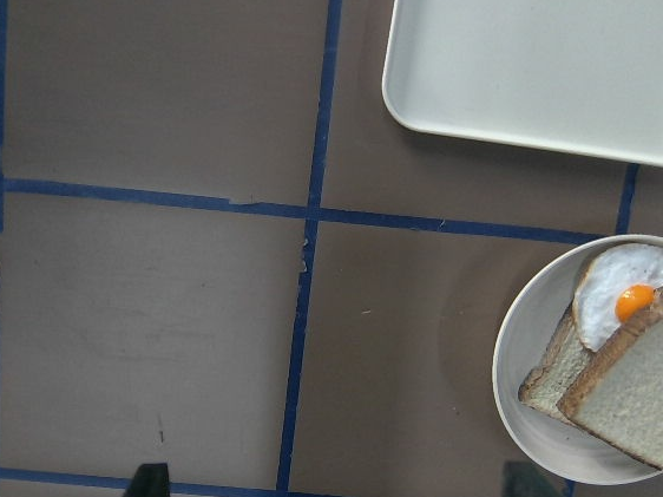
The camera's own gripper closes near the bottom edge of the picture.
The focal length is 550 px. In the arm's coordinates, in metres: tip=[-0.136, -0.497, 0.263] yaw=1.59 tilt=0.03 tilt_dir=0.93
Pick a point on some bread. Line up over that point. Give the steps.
Bread: pixel (614, 399)
Where the gripper would land: (297, 307)
Error right in the picture ≈ 0.233 m
Error up in the picture ≈ -0.068 m
Picture right, in the arm's axes = (cos(yaw), sin(yaw)) = (cos(1.59), sin(1.59)) = (-0.019, 1.000)
Picture up, in the arm's axes = (-sin(yaw), cos(yaw)) = (-1.000, -0.019)
Move = error right × picture right + error up × picture up = 0.233 × (-0.019, 1.000) + (-0.068) × (-1.000, -0.019) = (0.064, 0.234) m
Target = tip + move = (-0.136, -0.497) + (0.064, 0.234) = (-0.072, -0.263) m
Distance to move = √(0.064² + 0.234²) = 0.243 m
Lined up to begin with (within 0.02 m)? 0.243 ≥ 0.02, so no
